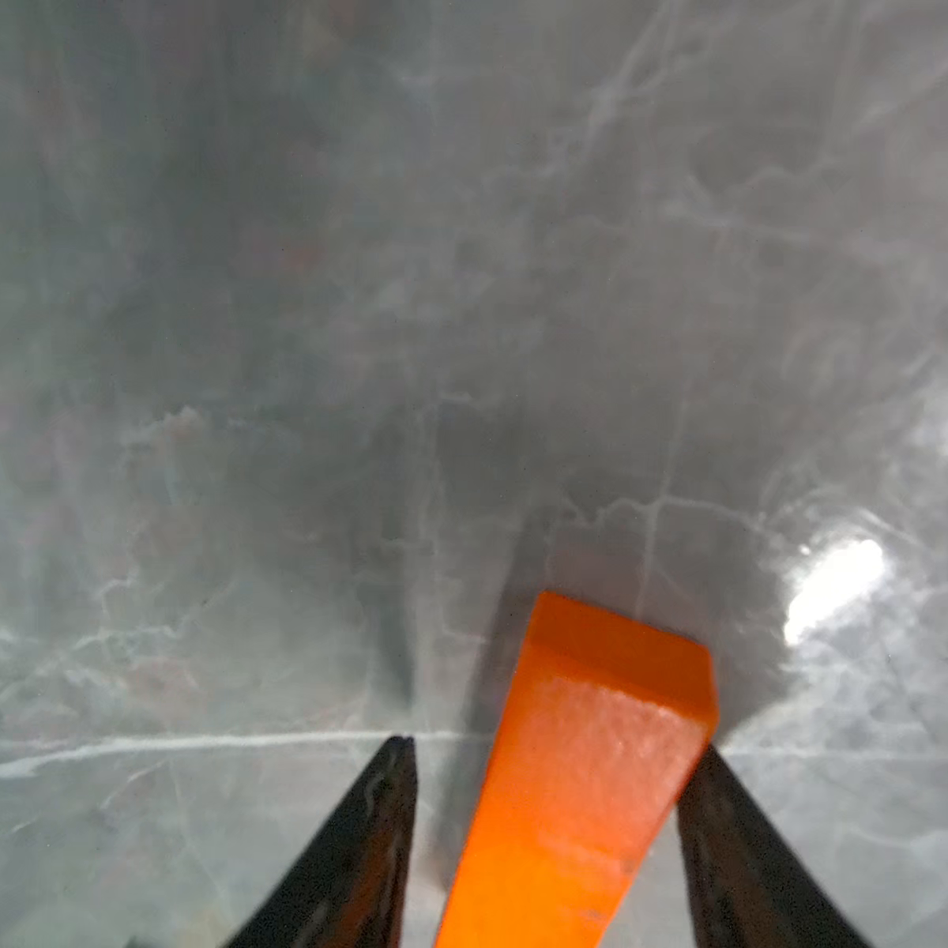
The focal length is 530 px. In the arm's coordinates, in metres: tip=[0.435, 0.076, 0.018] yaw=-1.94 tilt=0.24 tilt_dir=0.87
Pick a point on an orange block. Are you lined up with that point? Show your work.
Orange block: pixel (575, 780)
Spot straight below the gripper: (524, 769)
Error right in the picture ≈ 0.010 m
Error up in the picture ≈ 0.010 m, ignoring height (the point only appears below the landing spot because of the viewpoint)
Picture right, in the arm's axes = (cos(yaw), sin(yaw)) = (cos(-1.94), sin(-1.94)) = (-0.361, -0.933)
Picture up, in the arm's axes = (-sin(yaw), cos(yaw)) = (0.933, -0.361)
Move = error right × picture right + error up × picture up = 0.010 × (-0.361, -0.933) + 0.010 × (0.933, -0.361) = (0.006, -0.013) m
New position = tip + move = (0.435, 0.076) + (0.006, -0.013) = (0.441, 0.063) m
Length of the move = √(0.006² + (-0.013)²) = 0.014 m
Lined up (within 0.02 m)? 0.014 < 0.02, so yes
